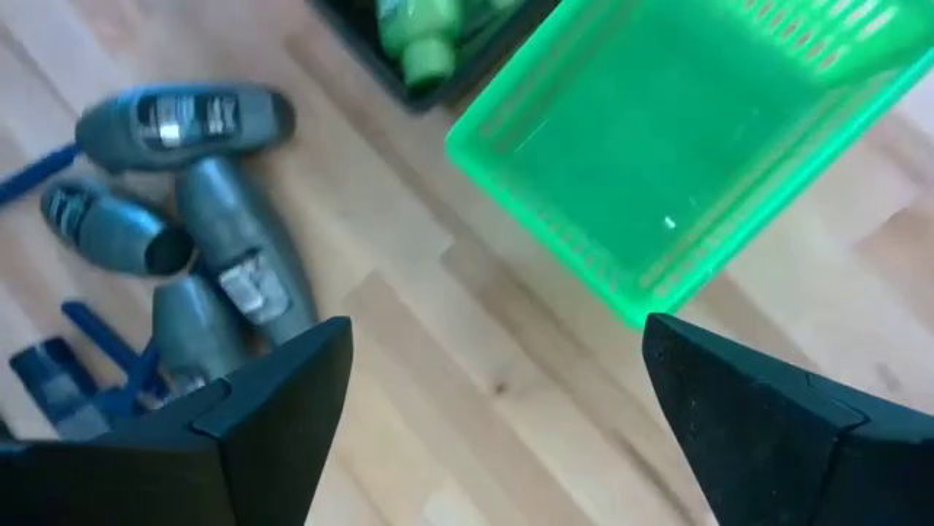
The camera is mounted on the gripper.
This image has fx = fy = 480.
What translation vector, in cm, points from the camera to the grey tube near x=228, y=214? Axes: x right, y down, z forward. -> -11.9, -2.4, 23.9
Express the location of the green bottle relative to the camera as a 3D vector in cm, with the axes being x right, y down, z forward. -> -1.9, -10.0, 19.9
